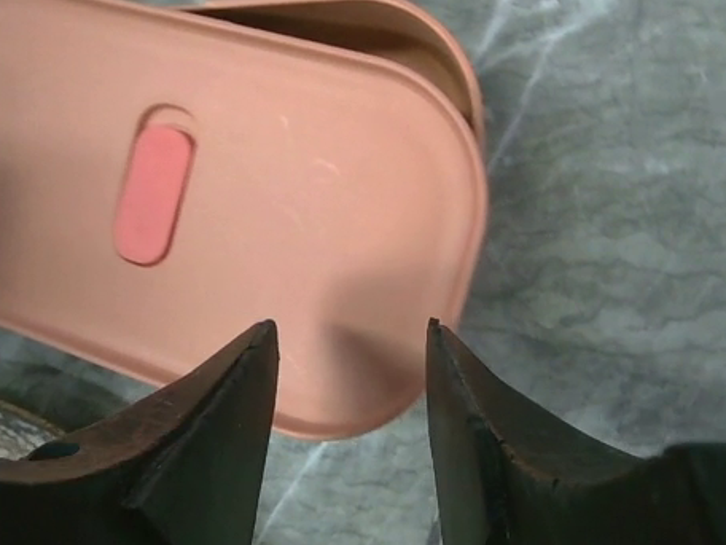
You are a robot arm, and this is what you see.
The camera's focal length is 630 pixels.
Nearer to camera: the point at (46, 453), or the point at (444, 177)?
the point at (46, 453)
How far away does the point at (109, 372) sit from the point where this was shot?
approximately 246 mm
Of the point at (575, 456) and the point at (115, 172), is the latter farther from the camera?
yep
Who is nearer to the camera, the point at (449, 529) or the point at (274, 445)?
the point at (449, 529)
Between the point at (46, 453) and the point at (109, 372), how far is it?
approximately 181 mm
